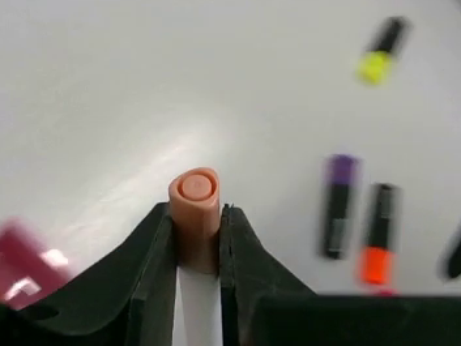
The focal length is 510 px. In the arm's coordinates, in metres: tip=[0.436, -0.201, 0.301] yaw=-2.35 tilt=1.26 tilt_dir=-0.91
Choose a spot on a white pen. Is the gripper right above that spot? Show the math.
White pen: pixel (195, 196)
Spot straight below the gripper: (195, 216)
Gap right in the picture ≈ -0.011 m
Gap up in the picture ≈ -0.002 m
Picture right, in the arm's axes = (cos(yaw), sin(yaw)) = (cos(-2.35), sin(-2.35)) = (-0.703, -0.711)
Picture up, in the arm's axes = (-sin(yaw), cos(yaw)) = (0.711, -0.703)
Move = gap right × picture right + gap up × picture up = -0.011 × (-0.703, -0.711) + (-0.002) × (0.711, -0.703) = (0.006, 0.009) m
Target = tip + move = (0.436, -0.201) + (0.006, 0.009) = (0.442, -0.192) m
Distance to move = √(0.006² + 0.009²) = 0.011 m
Lined up (within 0.02 m)? 0.011 < 0.02, so yes
